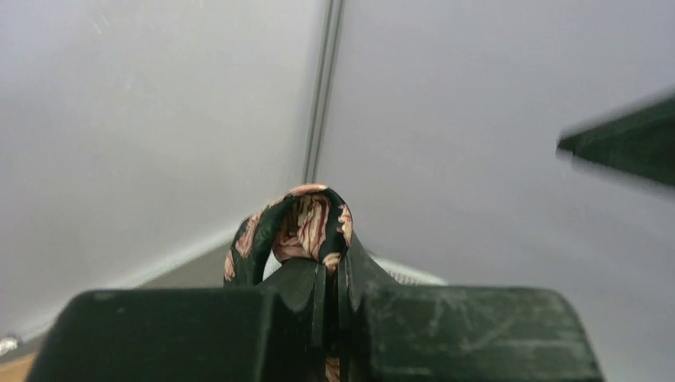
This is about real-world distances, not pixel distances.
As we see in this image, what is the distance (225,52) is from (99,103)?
0.223m

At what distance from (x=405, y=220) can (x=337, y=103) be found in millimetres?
323

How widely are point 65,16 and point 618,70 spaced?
74.8 centimetres

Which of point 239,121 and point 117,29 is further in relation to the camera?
point 239,121

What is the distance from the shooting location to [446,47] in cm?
62.9

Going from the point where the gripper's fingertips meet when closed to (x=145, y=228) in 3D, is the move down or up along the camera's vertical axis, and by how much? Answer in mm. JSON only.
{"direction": "down", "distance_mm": 51}

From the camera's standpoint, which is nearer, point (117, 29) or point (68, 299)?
point (117, 29)

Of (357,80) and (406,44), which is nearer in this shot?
(406,44)

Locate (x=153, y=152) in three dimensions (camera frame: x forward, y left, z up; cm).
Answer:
(59.3, 32.0, 6.8)

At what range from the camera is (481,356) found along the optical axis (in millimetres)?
30

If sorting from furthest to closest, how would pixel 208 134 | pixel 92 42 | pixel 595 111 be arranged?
pixel 208 134
pixel 595 111
pixel 92 42

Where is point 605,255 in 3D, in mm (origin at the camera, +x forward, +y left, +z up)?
(567, -447, -107)

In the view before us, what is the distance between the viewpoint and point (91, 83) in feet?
1.569

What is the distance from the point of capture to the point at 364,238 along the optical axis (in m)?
0.906

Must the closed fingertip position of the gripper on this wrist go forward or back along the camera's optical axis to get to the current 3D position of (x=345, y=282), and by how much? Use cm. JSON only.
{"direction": "back", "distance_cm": 6.4}

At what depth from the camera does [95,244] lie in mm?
587

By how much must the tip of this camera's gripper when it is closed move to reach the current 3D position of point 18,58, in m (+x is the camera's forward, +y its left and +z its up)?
(0.262, 0.382, 0.179)

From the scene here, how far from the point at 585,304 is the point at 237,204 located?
28.69 inches

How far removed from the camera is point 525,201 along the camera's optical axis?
622 millimetres

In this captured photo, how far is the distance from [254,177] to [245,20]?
339 millimetres

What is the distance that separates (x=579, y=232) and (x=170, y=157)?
0.730 m

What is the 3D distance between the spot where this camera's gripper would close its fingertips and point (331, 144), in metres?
0.747

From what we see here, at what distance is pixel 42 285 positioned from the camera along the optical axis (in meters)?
0.548

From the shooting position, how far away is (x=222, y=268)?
740mm

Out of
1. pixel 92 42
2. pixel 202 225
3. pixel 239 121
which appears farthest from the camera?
pixel 202 225

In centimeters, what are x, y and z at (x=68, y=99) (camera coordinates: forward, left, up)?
(46.6, 36.9, 12.7)

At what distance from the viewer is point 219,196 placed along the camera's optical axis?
0.754 meters
